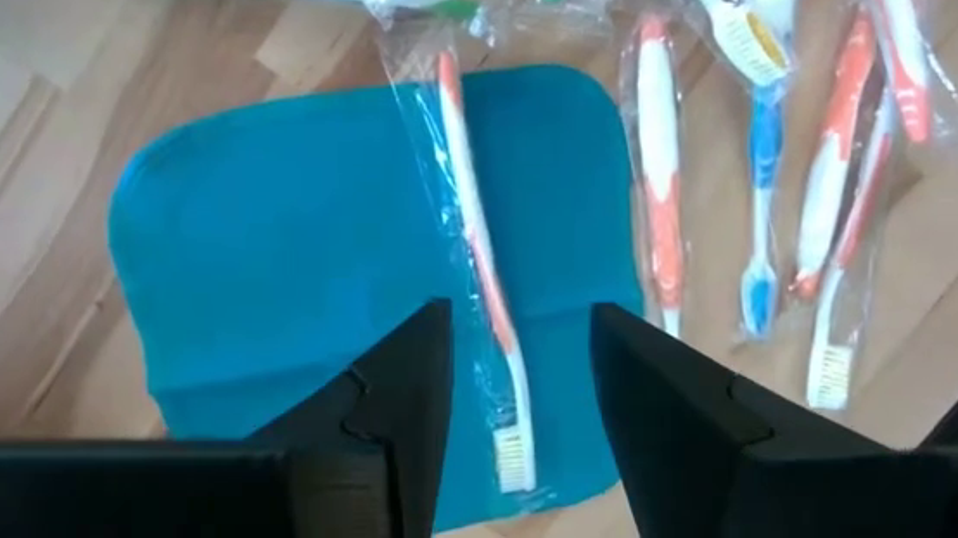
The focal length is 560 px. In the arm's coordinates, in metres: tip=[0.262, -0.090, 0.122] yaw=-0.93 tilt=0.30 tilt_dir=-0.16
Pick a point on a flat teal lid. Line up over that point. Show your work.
Flat teal lid: at (284, 244)
Spot straight below the gripper: (430, 239)
Gap right in the picture ≈ -0.056 m
Gap up in the picture ≈ -0.001 m
Picture right, in the arm's axes = (cos(yaw), sin(yaw)) = (cos(-0.93), sin(-0.93)) = (0.598, -0.802)
Picture up, in the arm's axes = (-sin(yaw), cos(yaw)) = (0.802, 0.598)
Move = gap right × picture right + gap up × picture up = -0.056 × (0.598, -0.802) + (-0.001) × (0.802, 0.598) = (-0.034, 0.044) m
New position = tip + move = (0.262, -0.090) + (-0.034, 0.044) = (0.228, -0.046) m
Length of the move = √((-0.034)² + 0.044²) = 0.056 m
Lined up already (within 0.02 m)? 0.056 ≥ 0.02, so no
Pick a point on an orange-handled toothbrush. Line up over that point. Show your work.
Orange-handled toothbrush: at (483, 260)
Spot straight below the gripper: (430, 239)
Gap right in the picture ≈ 0.019 m
Gap up in the picture ≈ -0.008 m
Picture right, in the arm's axes = (cos(yaw), sin(yaw)) = (cos(-0.93), sin(-0.93)) = (0.598, -0.802)
Picture up, in the arm's axes = (-sin(yaw), cos(yaw)) = (0.802, 0.598)
Move = gap right × picture right + gap up × picture up = 0.019 × (0.598, -0.802) + (-0.008) × (0.802, 0.598) = (0.005, -0.020) m
New position = tip + move = (0.262, -0.090) + (0.005, -0.020) = (0.267, -0.110) m
Length of the move = √(0.005² + (-0.020)²) = 0.021 m
Lined up already (within 0.02 m)? 0.021 ≥ 0.02, so no
